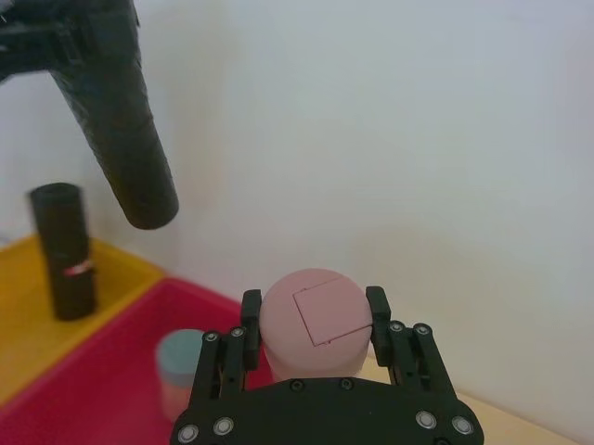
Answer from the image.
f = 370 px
what is distance of the point at [481, 246] to the camera -> 28.2cm
Work out which of the point at [190, 120] and the point at [360, 32] is closer to the camera. -> the point at [360, 32]
How far away does the point at [351, 15] sit from the point where this was shot? -> 25.4cm
Checking: how far is the point at [4, 184] from my camera right now? -> 50.0cm
Is the point at [484, 144] in excess of 60cm from the lens? -> no
Please tell me the depth of the point at [529, 155] as seen from the camera. -> 24.4cm
how far away is the point at [351, 15] from the point at [481, 246] -> 19.7cm
